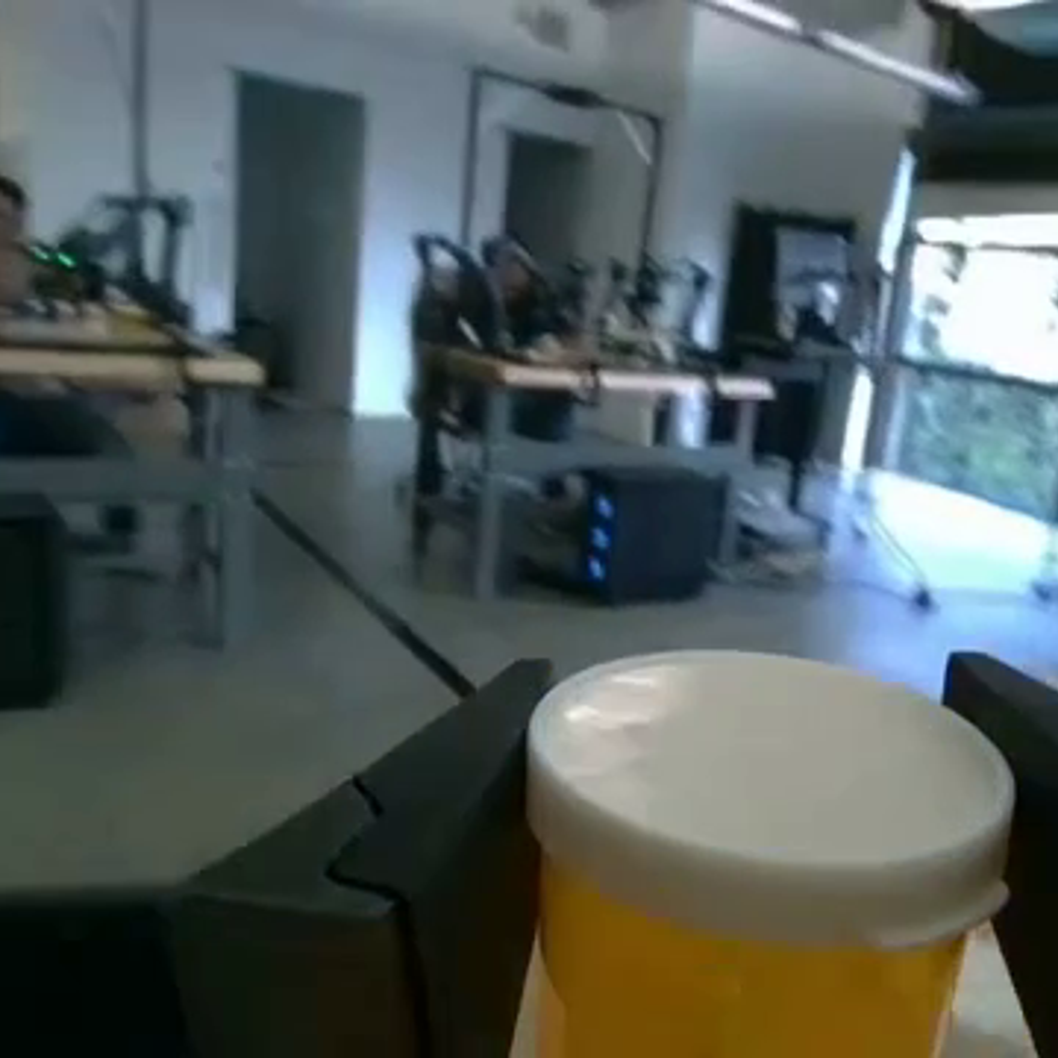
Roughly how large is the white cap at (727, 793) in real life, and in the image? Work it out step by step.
Actual span: about 3.9 cm
Endpoints: (531, 775), (1008, 821)
Span in pixels = sqrt((1008 - 531)^2 + (821 - 775)^2) = 479 px
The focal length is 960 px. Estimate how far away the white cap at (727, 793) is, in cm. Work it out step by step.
Depth = focal length * actual span / span in pixels = 960 * 3.9 / 479 = 7.8 cm
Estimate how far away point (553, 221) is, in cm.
523.6
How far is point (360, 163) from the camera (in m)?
4.890
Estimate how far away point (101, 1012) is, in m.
0.037
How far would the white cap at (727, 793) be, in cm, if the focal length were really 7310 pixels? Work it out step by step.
Depth = focal length * actual span / span in pixels = 7310 * 3.9 / 479 = 59.5 cm
